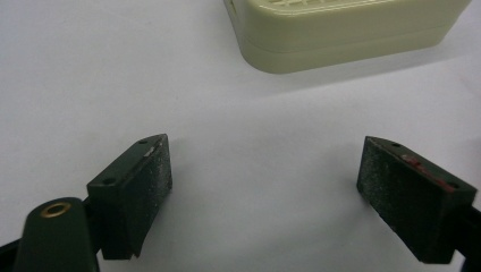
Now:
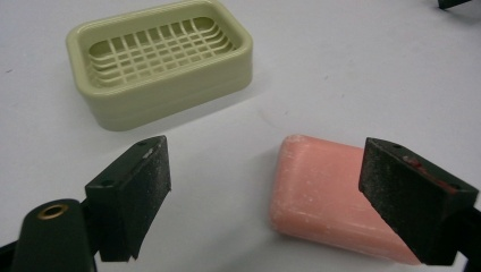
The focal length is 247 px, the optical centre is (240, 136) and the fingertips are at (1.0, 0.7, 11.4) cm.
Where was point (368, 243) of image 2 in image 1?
out of view
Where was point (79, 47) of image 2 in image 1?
out of view
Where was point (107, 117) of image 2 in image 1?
[268, 48]
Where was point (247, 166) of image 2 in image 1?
[456, 151]
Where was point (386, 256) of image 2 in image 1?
out of view
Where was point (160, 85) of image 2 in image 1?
[353, 15]
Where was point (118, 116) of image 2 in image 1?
[282, 50]
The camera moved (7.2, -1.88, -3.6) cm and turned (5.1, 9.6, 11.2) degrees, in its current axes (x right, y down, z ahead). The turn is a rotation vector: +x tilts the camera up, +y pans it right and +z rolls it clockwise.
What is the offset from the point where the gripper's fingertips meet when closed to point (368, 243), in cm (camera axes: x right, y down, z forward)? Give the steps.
In image 1: out of view, so can't triangulate
Estimated depth ≈ 11.3 cm
Right of the camera = (x - centre x) · depth / focal length = (368 - 240) · 11.3 / 247 = 5.9 cm
Down from the camera = (y - centre y) · depth / focal length = (243 - 136) · 11.3 / 247 = 4.9 cm
Offset = (right, down, depth) - fingertips = (5.9, 4.9, 11.3) - (1.0, 0.7, 11.4) = (4.9, 4.2, -0.1) cm
Would closing now pinch that exact spot? no
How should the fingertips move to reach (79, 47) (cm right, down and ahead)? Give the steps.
In image 1: out of view, so can't triangulate
Estimated depth ≈ 17.2 cm
Right of the camera = (x - centre x) · depth / focal length = (79 - 240) · 17.2 / 247 = -11.2 cm
Down from the camera = (y - centre y) · depth / focal length = (47 - 136) · 17.2 / 247 = -6.2 cm
Offset = (right, down, depth) - fingertips = (-11.2, -6.2, 17.2) - (1.0, 0.7, 11.4) = (-12.2, -6.9, 5.8) cm
Would closing now pinch that exact spot? no
